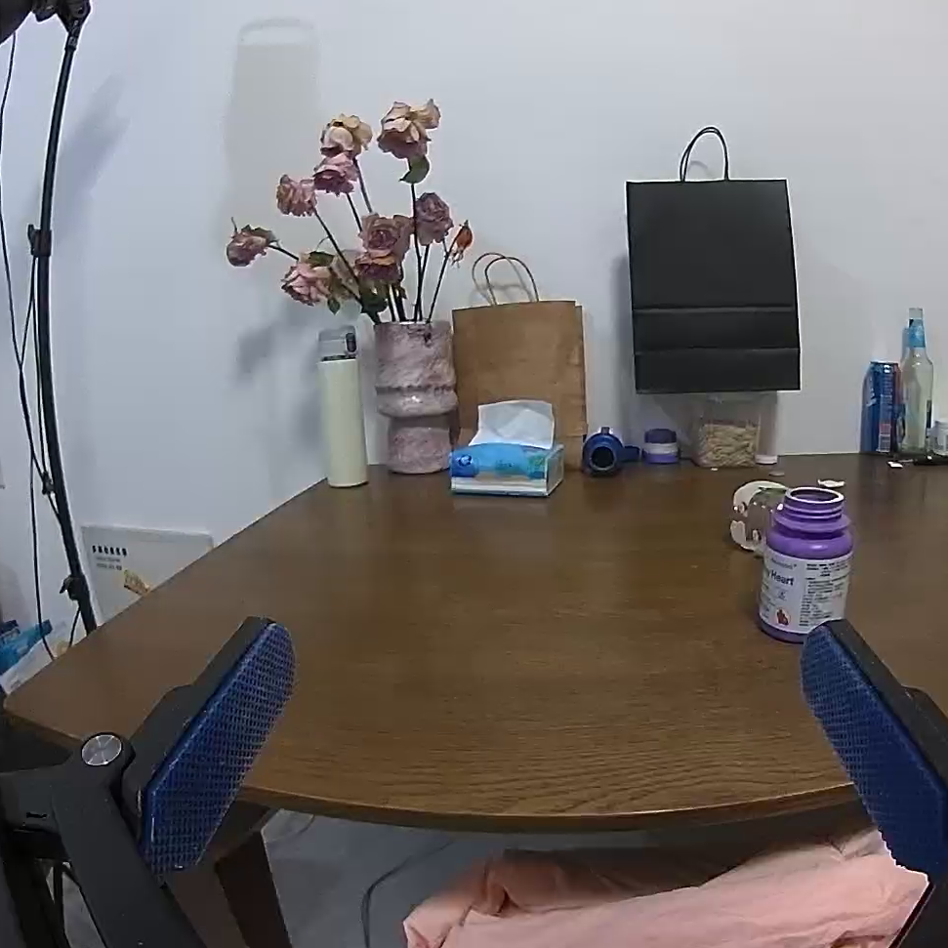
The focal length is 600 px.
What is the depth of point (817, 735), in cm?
27.5
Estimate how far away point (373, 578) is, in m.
0.520
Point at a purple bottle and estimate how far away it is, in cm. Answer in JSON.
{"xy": [806, 564], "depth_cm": 36.7}
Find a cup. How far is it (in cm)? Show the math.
Position in the image: (753, 514)
Endpoints: (737, 546), (765, 479)
Span in pixels = √((765 − 737)² + (546 − 479)²) = 73 px
Physical span ≈ 7.0 cm
Depth = focal length × physical span ÷ span in pixels = 600 × 7.0 ÷ 73 = 57.5 cm
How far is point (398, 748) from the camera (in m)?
0.284
